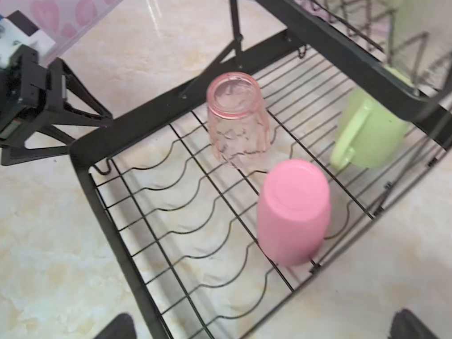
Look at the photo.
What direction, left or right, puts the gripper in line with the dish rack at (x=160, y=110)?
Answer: left
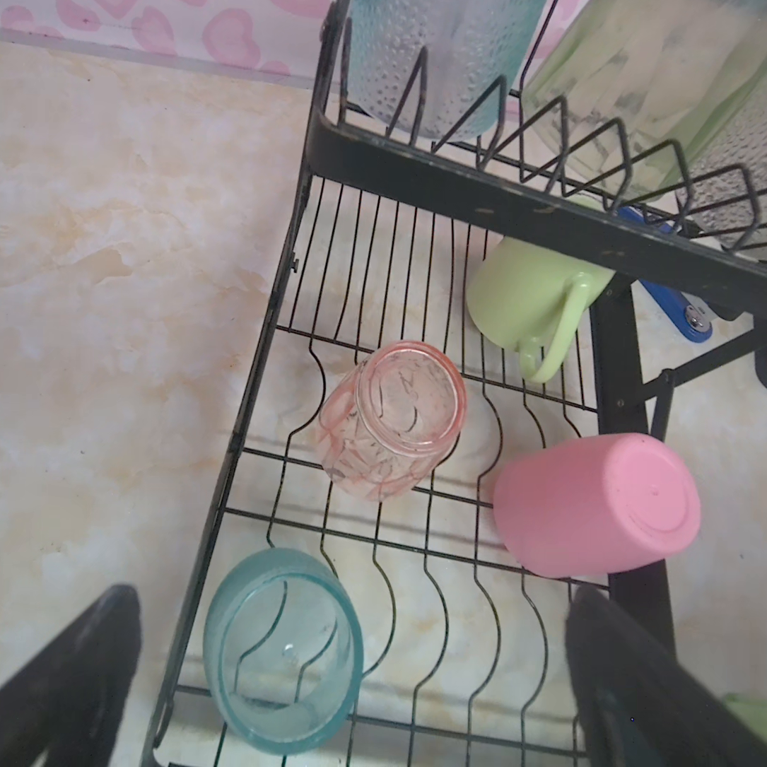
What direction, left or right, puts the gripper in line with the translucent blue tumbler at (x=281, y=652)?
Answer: left
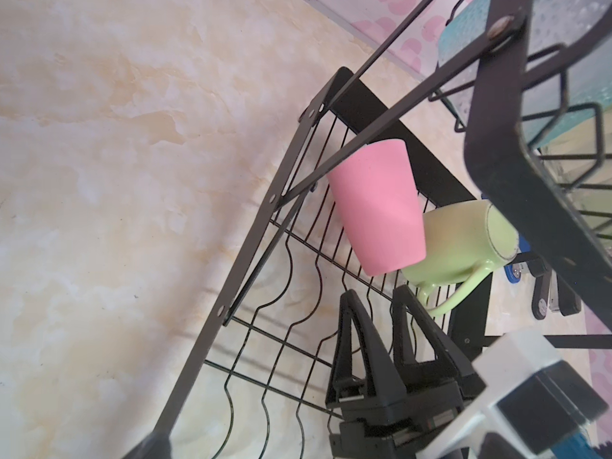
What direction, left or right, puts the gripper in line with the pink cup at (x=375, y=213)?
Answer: right
